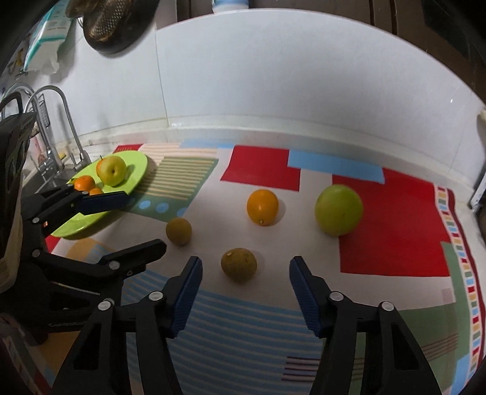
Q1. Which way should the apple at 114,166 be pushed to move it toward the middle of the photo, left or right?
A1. right

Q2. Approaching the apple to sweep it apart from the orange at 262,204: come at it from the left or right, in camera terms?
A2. right

